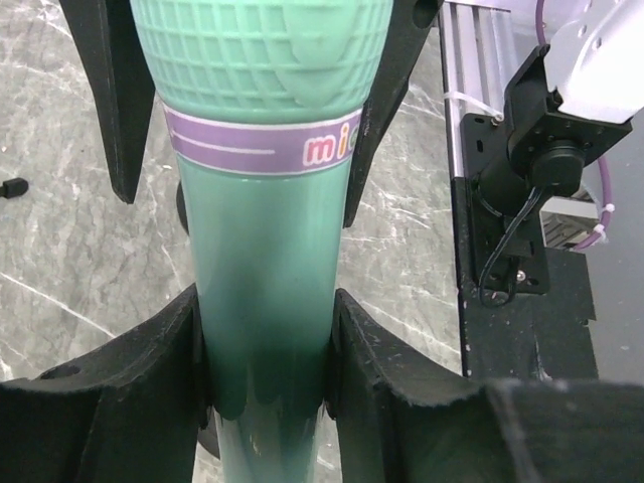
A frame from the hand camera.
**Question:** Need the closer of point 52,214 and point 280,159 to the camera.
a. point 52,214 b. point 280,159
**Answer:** b. point 280,159

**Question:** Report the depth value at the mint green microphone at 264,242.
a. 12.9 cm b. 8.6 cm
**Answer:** b. 8.6 cm

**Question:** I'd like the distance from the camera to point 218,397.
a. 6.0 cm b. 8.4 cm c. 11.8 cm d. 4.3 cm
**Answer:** c. 11.8 cm

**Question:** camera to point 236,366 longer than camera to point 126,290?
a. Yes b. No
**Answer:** b. No

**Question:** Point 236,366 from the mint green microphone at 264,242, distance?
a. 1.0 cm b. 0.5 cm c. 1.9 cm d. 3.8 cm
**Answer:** d. 3.8 cm

